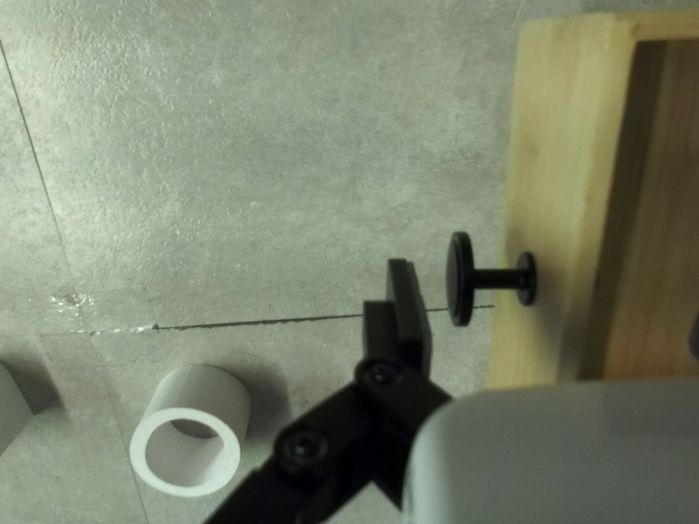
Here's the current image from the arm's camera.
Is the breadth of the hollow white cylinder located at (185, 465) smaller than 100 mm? yes
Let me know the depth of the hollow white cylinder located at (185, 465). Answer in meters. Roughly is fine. about 0.32 m
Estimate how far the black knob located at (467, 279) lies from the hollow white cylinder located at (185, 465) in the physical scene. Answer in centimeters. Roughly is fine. about 24 cm
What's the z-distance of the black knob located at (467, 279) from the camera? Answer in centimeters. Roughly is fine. about 16 cm
